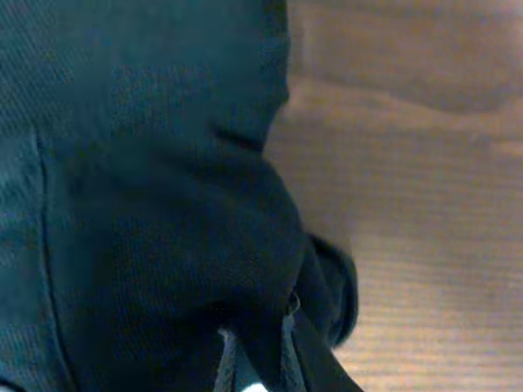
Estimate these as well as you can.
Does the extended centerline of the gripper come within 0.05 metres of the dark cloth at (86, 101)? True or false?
False.
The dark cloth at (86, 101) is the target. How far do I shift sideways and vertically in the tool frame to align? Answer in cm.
4.4 centimetres left, then 5.3 centimetres up.
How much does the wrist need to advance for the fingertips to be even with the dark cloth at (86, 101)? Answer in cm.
2.7 centimetres.
